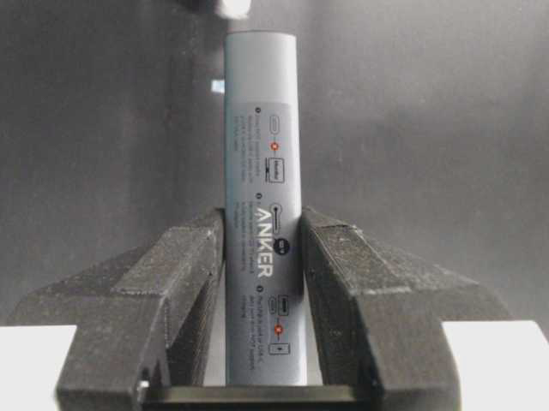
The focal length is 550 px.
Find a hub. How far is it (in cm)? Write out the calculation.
Location: (262, 171)
Edge pixels: (226, 208), (301, 208)
Apparent size = 301 − 226 = 75 px
Real size ≈ 2.2 cm
Depth = focal length × real size ÷ apparent size = 550 × 2.2 ÷ 75 = 16.1 cm
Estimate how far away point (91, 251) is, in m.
0.230
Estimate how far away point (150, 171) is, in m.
0.238
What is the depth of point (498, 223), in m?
0.255
